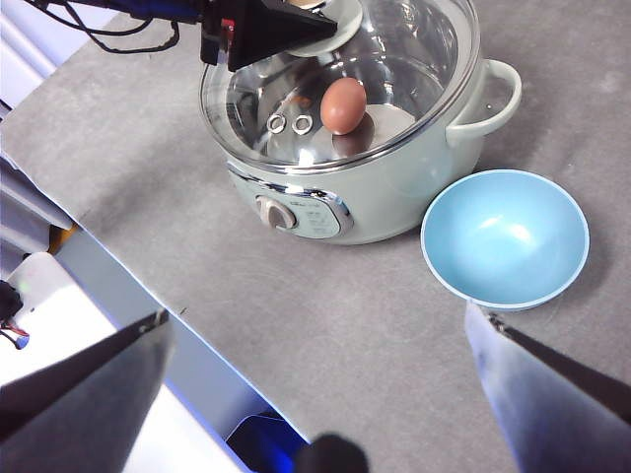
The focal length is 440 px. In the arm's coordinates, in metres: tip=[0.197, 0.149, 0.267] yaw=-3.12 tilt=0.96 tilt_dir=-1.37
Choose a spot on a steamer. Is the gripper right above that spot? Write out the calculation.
Steamer: pixel (394, 187)
Going straight down, the gripper lands at: (400, 442)
Gap right in the image: about 0.020 m
Gap up in the image: about 0.167 m
Image right, in the arm's axes = (cos(yaw), sin(yaw)) = (cos(-3.12), sin(-3.12)) = (-1.000, -0.022)
Image up, in the arm's axes = (-sin(yaw), cos(yaw)) = (0.022, -1.000)
Move = gap right * image right + gap up * image up = 0.020 * (-1.000, -0.022) + 0.167 * (0.022, -1.000) = (-0.016, -0.167) m
Target = tip + move = (0.197, 0.149) + (-0.016, -0.167) = (0.181, -0.018) m
Length of the move = sqrt((-0.016)^2 + (-0.167)^2) = 0.168 m
Lined up (within 0.02 m)? 0.168 >= 0.02, so no
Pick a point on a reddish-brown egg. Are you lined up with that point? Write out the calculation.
Reddish-brown egg: pixel (342, 105)
Going straight down, the gripper lands at: (400, 442)
Gap right in the image: about -0.021 m
Gap up in the image: about 0.274 m
Image right, in the arm's axes = (cos(yaw), sin(yaw)) = (cos(-3.12), sin(-3.12)) = (-1.000, -0.022)
Image up, in the arm's axes = (-sin(yaw), cos(yaw)) = (0.022, -1.000)
Move = gap right * image right + gap up * image up = -0.021 * (-1.000, -0.022) + 0.274 * (0.022, -1.000) = (0.027, -0.274) m
Target = tip + move = (0.197, 0.149) + (0.027, -0.274) = (0.224, -0.125) m
Length of the move = sqrt(0.027^2 + (-0.274)^2) = 0.275 m
Lined up (within 0.02 m)? 0.275 >= 0.02, so no
